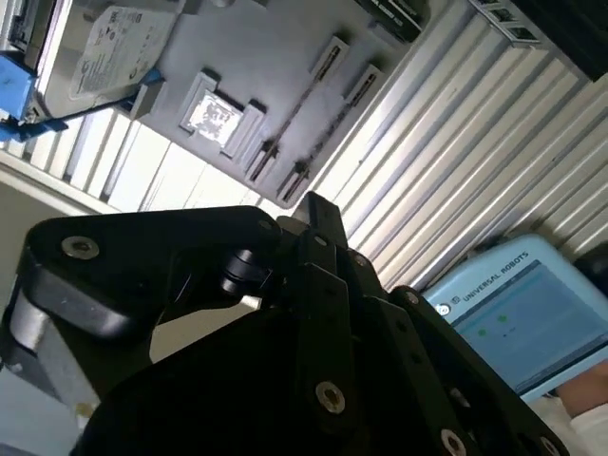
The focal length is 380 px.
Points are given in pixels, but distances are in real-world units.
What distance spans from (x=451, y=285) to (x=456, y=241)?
0.048 meters

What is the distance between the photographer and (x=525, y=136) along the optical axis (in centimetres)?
35.2

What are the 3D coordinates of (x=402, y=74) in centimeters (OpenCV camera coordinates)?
(8.7, -13.4, 32.8)

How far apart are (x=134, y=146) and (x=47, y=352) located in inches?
13.13

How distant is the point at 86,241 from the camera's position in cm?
7.5

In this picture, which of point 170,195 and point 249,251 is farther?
point 170,195

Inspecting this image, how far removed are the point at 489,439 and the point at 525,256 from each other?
1.159 ft

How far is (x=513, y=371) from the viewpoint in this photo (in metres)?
0.460

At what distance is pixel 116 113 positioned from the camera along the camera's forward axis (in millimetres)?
350

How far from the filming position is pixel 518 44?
303mm

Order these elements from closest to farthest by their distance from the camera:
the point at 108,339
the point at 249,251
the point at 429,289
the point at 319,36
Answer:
the point at 108,339 < the point at 249,251 < the point at 319,36 < the point at 429,289

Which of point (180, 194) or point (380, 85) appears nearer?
point (380, 85)

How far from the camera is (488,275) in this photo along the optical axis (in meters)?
0.391

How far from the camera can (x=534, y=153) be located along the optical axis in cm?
36.1

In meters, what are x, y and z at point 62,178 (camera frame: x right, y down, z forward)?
(-0.247, -0.050, 0.381)

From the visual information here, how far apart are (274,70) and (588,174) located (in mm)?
325

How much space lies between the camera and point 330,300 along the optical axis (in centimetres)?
8.8

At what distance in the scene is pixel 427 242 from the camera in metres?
0.411

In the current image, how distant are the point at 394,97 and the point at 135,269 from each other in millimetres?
313

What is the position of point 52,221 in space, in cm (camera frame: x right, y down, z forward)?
(-5.1, -0.1, 7.5)

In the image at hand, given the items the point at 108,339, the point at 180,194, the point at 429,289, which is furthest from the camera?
the point at 429,289

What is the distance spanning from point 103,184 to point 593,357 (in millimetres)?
584

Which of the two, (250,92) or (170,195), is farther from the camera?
(170,195)
